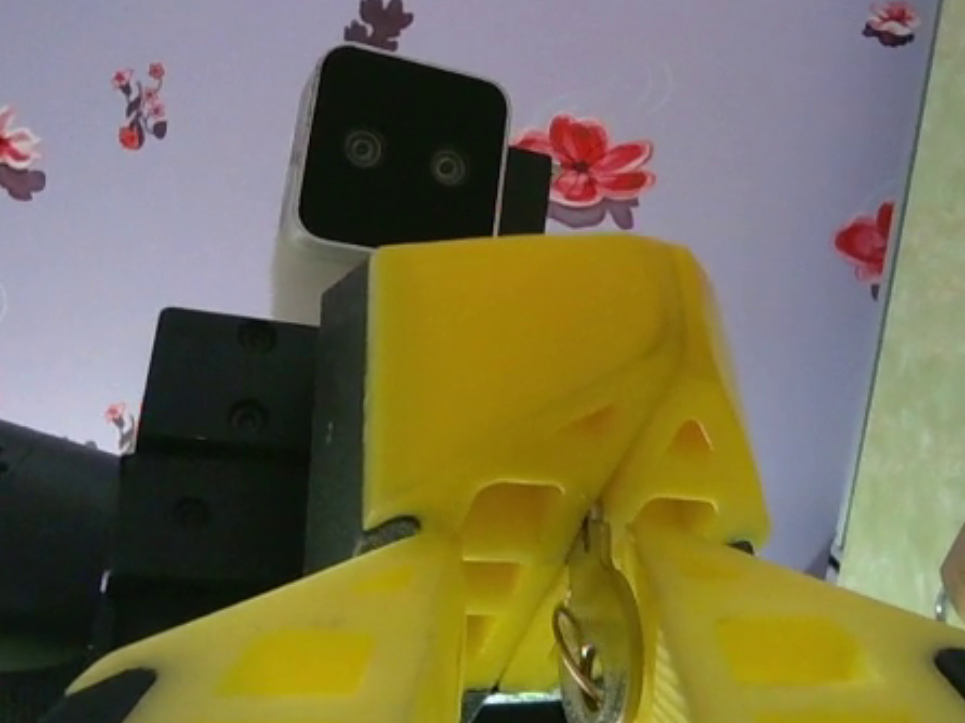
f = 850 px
the key at (598,637) depth (from camera) = 9 cm
